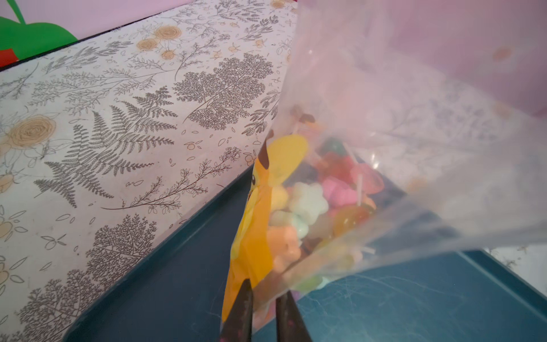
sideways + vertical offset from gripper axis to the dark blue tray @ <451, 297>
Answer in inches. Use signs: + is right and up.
(5.5, -2.1)
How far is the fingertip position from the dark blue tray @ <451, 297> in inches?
6.0
